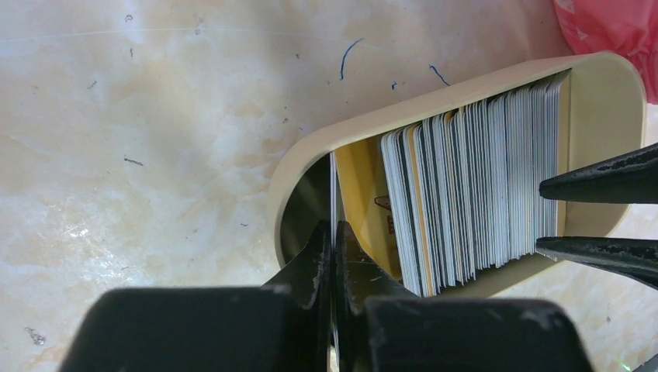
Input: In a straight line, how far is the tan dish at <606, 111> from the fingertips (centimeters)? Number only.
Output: 14.3
